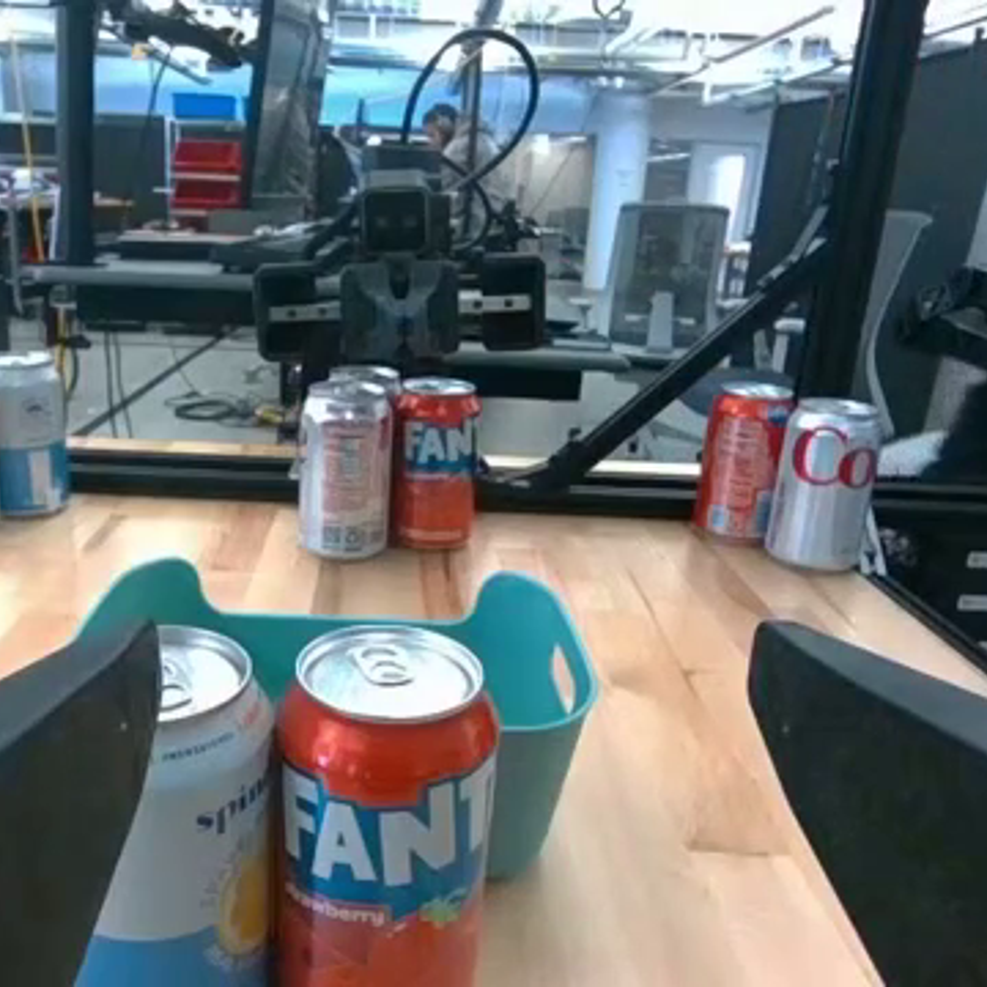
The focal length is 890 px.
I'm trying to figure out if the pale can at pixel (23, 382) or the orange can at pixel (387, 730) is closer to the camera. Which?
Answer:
the orange can
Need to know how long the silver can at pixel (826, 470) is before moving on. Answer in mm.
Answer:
approx. 123 mm
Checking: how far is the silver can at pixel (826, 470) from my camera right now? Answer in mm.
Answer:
approx. 638 mm
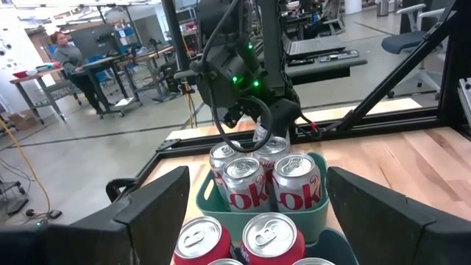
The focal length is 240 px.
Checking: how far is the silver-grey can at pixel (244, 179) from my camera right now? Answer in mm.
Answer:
approx. 326 mm
